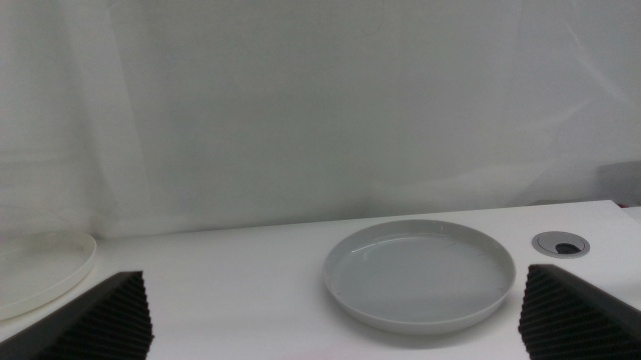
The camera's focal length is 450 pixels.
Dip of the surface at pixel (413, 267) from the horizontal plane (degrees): 1 deg
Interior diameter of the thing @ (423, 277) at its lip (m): 0.183 meters
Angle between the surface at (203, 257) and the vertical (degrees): 90 deg
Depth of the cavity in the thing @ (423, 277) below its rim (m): 0.016 meters
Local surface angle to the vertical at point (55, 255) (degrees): 86 deg
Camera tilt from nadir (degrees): 69 deg
